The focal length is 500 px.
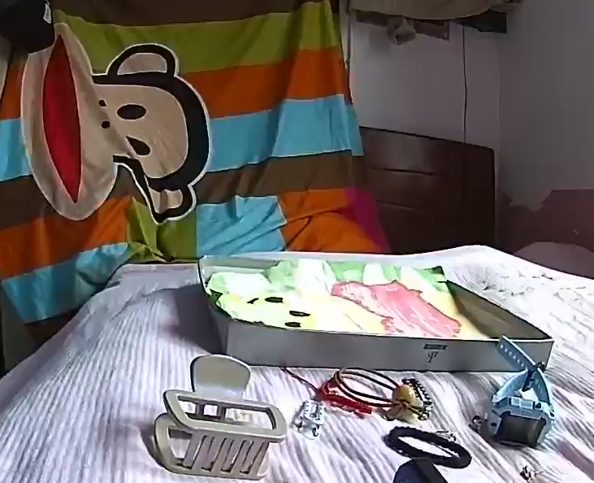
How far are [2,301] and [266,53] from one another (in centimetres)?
130.1

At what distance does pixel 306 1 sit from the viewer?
6.105ft

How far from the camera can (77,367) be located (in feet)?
0.995

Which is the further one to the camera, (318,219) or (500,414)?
(318,219)

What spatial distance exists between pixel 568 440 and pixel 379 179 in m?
1.678

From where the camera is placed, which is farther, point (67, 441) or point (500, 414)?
point (500, 414)

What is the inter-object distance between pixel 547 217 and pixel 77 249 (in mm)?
1672

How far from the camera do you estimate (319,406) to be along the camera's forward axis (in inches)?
13.01

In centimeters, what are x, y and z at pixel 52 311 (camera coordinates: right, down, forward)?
(-72.8, 19.8, 135.6)

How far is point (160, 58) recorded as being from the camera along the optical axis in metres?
1.713

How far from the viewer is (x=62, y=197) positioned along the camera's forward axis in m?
1.366

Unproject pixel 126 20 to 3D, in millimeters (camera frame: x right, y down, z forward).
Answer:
(-584, -850, 1670)

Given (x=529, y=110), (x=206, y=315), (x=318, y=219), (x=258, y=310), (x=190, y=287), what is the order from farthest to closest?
1. (x=529, y=110)
2. (x=318, y=219)
3. (x=190, y=287)
4. (x=258, y=310)
5. (x=206, y=315)

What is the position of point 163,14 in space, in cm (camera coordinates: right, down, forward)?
(-45.2, -87.8, 171.4)

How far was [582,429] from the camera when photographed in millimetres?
342

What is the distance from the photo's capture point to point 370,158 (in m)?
1.958

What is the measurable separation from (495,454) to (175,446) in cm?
22.4

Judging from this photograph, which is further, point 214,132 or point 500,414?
point 214,132

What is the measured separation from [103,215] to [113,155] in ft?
0.730

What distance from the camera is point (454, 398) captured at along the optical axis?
0.387 meters

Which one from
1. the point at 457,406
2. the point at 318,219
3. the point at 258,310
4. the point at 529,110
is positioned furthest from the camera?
the point at 529,110

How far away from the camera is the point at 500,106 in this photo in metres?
2.086

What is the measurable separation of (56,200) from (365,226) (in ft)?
3.370
